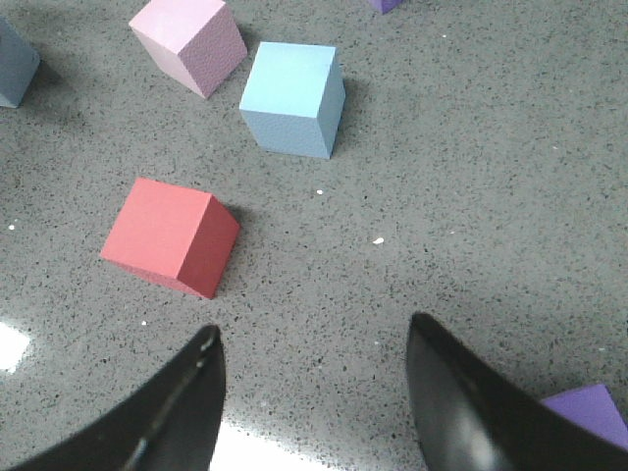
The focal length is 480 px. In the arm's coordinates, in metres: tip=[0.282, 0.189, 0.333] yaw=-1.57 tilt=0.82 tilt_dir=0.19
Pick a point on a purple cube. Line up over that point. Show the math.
Purple cube: at (587, 406)
Going straight down, the gripper lands at: (393, 418)
Offset right in the image ≈ 0.098 m
Offset up in the image ≈ -0.001 m
Image right, in the arm's axes = (cos(yaw), sin(yaw)) = (cos(-1.57), sin(-1.57)) = (0.001, -1.000)
Image up, in the arm's axes = (-sin(yaw), cos(yaw)) = (1.000, 0.001)
Move = offset right * image right + offset up * image up = 0.098 * (0.001, -1.000) + (-0.001) * (1.000, 0.001) = (-0.001, -0.098) m
New position = tip + move = (0.282, 0.189) + (-0.001, -0.098) = (0.281, 0.091) m
Distance to move = sqrt((-0.001)^2 + (-0.098)^2) = 0.098 m
Lined up to begin with (within 0.02 m)? 0.098 >= 0.02, so no
